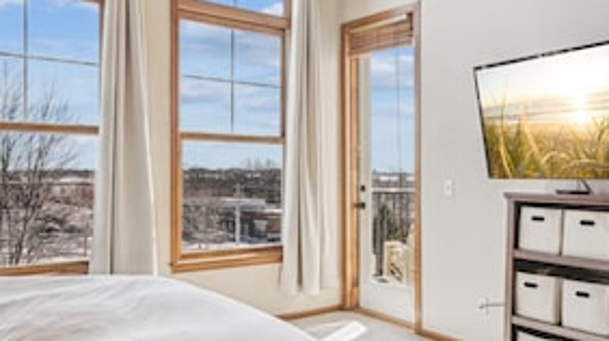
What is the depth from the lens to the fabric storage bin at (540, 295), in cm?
308.8
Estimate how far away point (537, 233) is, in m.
3.090
